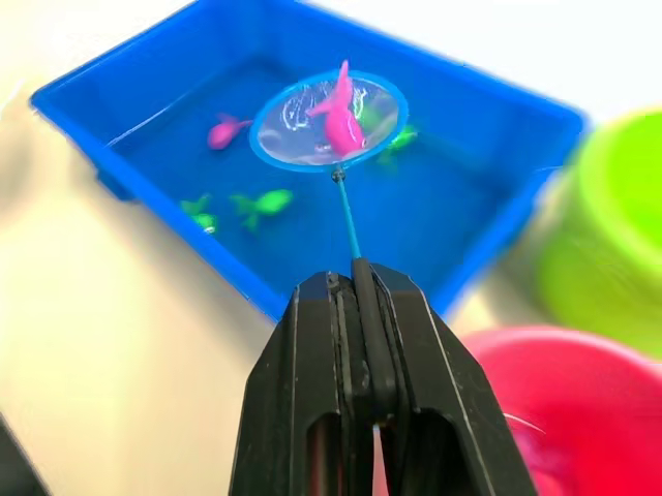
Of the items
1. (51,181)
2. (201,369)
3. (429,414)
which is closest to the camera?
(429,414)

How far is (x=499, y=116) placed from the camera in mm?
233

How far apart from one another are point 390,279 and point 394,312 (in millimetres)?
11

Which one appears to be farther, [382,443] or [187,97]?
[187,97]

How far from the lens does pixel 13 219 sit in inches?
11.82

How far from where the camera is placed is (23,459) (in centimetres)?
21.8

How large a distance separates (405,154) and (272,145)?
111 millimetres

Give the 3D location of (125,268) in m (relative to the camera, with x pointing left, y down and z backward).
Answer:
(0.134, 0.015, -0.263)

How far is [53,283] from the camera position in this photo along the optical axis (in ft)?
0.877

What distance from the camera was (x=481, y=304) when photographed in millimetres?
225

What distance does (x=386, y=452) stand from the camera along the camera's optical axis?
0.205 feet

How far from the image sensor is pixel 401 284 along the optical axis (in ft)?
0.246

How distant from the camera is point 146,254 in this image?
0.265 meters

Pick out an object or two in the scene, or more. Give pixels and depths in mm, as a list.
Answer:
- pink fish [340, 116]: 199 mm

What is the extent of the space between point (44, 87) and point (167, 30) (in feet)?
0.305

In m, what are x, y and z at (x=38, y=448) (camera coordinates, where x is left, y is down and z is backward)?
(0.158, 0.110, -0.216)

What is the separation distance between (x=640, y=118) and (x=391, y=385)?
19.7 centimetres

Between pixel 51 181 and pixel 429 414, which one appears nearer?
pixel 429 414
